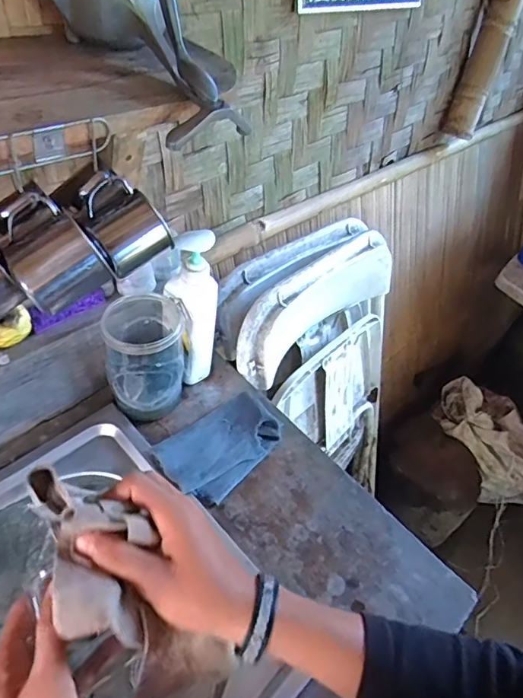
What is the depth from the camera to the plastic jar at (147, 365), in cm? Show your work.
Edge pixels: (143, 294), (143, 422)
Real span across the line of sight ≈ 17.2 cm
Span in pixels = 422 - 294 = 128 px
Focal length ≈ 510 px
Distance from the camera = focal length · real span / span in pixels = 510 · 17.2 / 128 = 68.5 cm
